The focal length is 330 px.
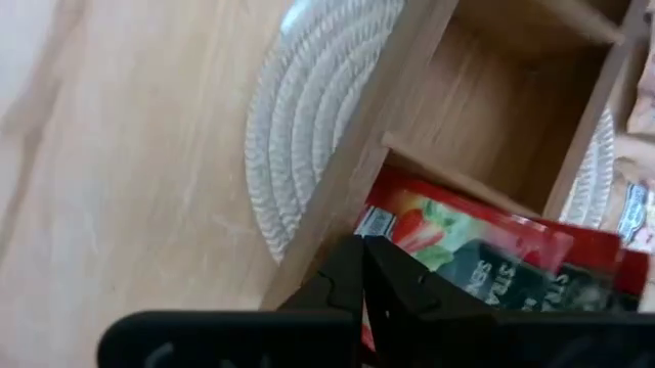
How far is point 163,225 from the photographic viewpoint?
0.14 metres

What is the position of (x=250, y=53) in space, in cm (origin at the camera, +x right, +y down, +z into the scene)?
(-3.5, -5.9, 14.8)

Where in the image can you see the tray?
[449, 153]

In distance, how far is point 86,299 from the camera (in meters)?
0.14

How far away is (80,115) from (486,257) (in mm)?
163

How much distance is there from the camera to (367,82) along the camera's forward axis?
15.6 cm

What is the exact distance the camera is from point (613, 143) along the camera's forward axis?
0.19 metres

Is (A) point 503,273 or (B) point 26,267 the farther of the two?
(B) point 26,267

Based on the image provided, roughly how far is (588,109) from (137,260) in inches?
7.64

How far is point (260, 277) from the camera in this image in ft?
0.50

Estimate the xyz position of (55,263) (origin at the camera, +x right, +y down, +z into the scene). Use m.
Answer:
(-0.113, 0.032, 0.135)

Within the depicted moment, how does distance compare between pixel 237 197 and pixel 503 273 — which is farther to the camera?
pixel 237 197

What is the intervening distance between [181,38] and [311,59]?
57mm

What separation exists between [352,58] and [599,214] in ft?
0.55

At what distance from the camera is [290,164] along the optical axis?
15.4 centimetres

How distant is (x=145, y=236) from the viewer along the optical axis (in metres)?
0.14

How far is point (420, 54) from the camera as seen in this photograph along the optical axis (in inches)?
4.45

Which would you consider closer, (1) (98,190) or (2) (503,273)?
(2) (503,273)
